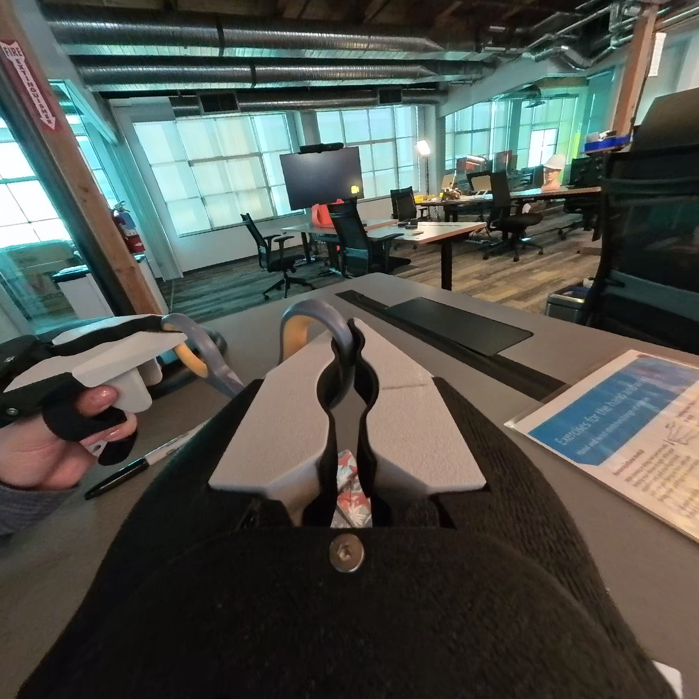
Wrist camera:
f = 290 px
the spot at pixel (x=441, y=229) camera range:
250 cm.
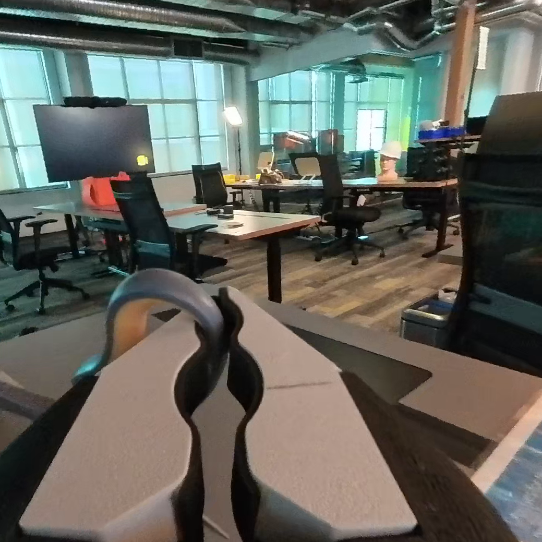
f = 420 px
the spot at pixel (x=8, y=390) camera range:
18 cm.
